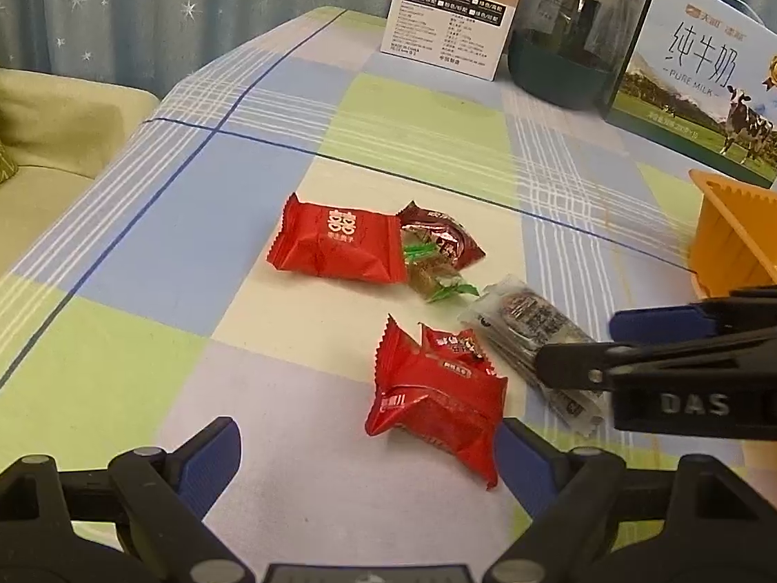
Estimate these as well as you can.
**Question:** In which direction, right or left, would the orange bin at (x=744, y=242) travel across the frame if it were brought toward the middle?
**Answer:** Left.

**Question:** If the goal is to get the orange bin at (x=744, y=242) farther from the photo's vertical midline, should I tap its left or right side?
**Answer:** Left.

